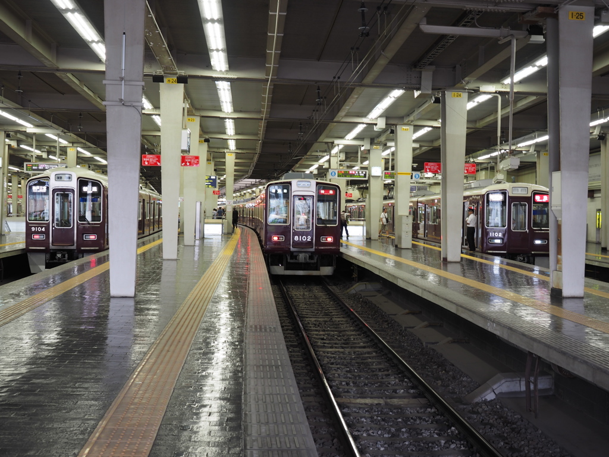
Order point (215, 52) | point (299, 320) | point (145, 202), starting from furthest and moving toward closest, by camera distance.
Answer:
1. point (145, 202)
2. point (215, 52)
3. point (299, 320)

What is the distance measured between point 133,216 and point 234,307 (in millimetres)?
2316

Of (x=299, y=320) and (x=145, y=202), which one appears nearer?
(x=299, y=320)

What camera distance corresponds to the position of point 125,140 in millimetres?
8617

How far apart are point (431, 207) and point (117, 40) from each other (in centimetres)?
1917

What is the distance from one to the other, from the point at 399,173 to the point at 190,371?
17519 mm

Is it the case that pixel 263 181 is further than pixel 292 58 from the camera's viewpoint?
Yes

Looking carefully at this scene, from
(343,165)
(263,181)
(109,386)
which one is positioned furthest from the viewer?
(263,181)

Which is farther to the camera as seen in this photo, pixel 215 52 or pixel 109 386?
pixel 215 52

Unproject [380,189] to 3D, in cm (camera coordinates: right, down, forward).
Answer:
(382, -195, 2564)

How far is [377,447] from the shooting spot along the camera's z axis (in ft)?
17.2

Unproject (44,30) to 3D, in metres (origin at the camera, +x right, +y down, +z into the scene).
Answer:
(-6.75, -5.13, 13.33)

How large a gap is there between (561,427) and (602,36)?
1088 cm

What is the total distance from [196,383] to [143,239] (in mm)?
21889

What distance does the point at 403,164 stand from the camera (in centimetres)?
2133

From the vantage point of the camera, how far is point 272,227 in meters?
16.1

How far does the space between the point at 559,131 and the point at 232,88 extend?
41.1 ft

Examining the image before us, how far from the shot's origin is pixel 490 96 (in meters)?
18.2

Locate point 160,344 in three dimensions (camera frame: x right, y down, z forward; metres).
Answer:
(-1.71, 1.38, 6.11)

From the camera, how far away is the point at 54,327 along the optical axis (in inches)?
269

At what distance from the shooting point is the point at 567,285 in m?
9.11

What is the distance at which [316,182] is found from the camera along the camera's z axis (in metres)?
15.9

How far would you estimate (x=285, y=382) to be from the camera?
5.05 meters
